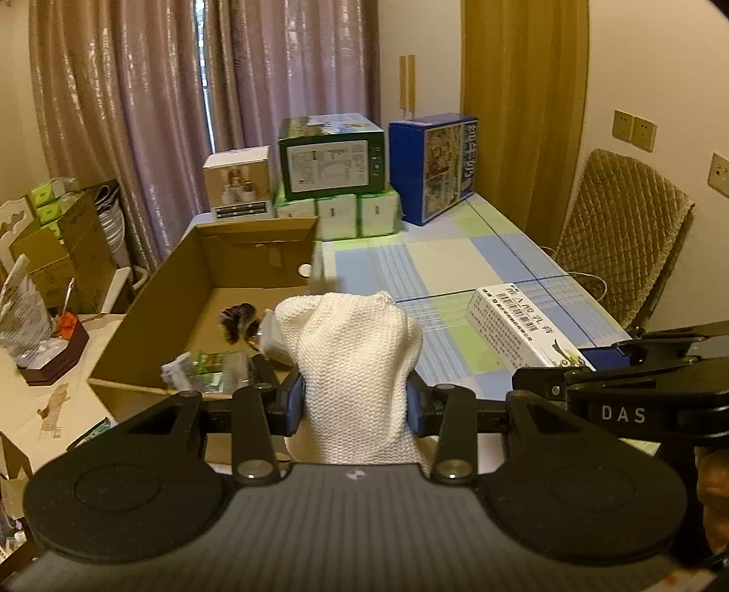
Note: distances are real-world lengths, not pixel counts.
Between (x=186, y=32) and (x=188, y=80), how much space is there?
0.827ft

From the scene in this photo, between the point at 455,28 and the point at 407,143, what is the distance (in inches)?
17.40

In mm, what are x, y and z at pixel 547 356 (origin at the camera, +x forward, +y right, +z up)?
(175, 113, -41)

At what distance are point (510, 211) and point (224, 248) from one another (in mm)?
918

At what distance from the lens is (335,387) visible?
0.124 meters

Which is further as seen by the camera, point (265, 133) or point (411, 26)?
point (265, 133)

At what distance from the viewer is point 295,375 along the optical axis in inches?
5.08

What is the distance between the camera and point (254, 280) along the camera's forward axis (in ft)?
1.881

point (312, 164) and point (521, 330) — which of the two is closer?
point (521, 330)

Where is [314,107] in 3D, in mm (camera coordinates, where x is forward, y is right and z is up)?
(1453, -200, 865)

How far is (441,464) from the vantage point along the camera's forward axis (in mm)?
62

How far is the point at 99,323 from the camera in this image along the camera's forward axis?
0.910m

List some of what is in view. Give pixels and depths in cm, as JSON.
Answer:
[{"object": "white knitted cloth", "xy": [351, 360], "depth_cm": 12.8}, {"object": "open cardboard box", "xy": [151, 314], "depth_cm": 37.5}]

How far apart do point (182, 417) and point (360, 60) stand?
169.7 centimetres

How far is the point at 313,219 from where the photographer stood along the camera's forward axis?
0.510 m

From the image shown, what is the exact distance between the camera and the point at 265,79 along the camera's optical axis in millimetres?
1335

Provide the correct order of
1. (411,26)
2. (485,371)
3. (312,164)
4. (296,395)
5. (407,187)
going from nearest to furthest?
(296,395) → (485,371) → (312,164) → (407,187) → (411,26)

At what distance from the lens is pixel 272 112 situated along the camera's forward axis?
1.438 meters
